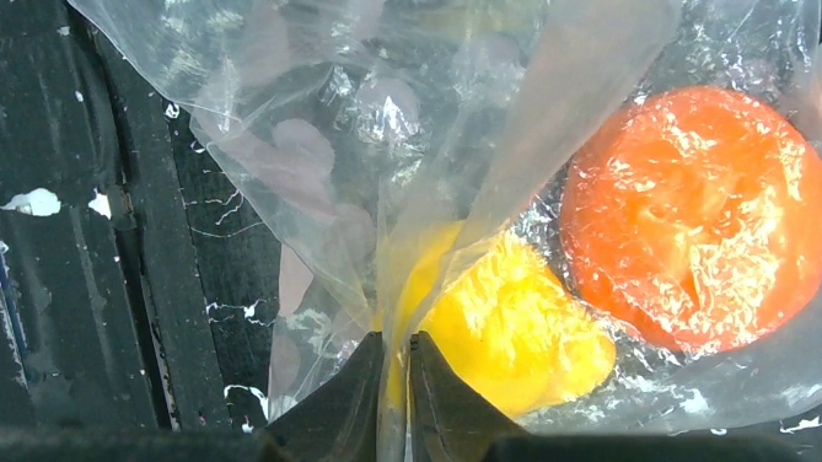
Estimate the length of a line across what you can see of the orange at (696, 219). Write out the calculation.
True size: about 8.0 cm
Edge pixels: (672, 348), (722, 90)
Size in pixels = sqrt((722 - 672)^2 + (348 - 90)^2) = 263 px
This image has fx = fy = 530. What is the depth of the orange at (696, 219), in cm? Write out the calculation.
Depth = focal length * true size / size in pixels = 530 * 8.0 / 263 = 16.1 cm
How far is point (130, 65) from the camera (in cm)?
22.3
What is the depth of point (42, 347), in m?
0.25
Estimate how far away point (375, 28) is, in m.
0.21
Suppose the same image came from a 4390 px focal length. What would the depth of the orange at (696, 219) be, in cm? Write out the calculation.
Depth = focal length * true size / size in pixels = 4390 * 8.0 / 263 = 133.5 cm
